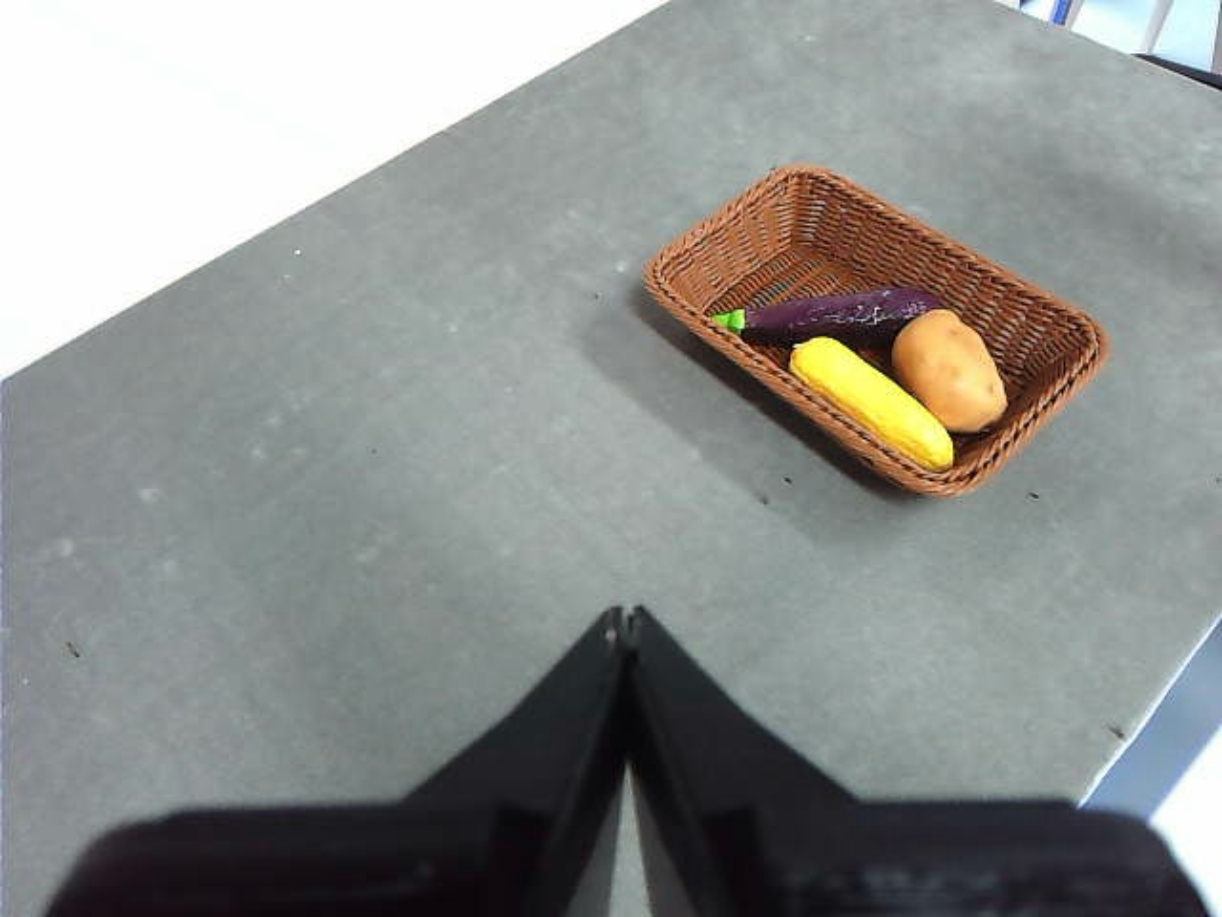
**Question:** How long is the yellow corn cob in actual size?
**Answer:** Best guess, 132 millimetres.

